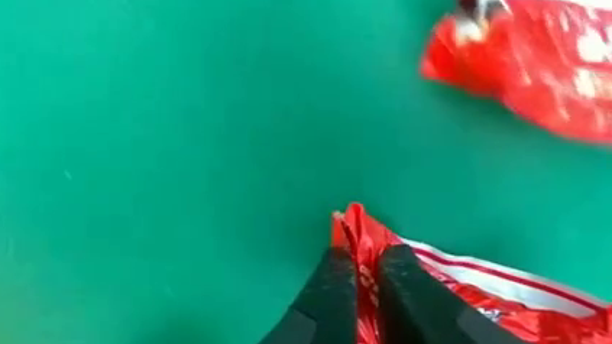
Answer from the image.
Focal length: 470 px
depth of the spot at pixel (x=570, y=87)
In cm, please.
8.9 centimeters.
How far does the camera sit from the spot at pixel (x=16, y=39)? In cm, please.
9.2 centimeters.
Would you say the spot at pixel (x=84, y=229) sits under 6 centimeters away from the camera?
No.
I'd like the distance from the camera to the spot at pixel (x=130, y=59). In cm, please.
9.5 centimeters.
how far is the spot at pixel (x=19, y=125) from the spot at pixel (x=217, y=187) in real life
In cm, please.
4.1 centimeters.
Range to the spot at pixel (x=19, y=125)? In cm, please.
9.6 centimeters.
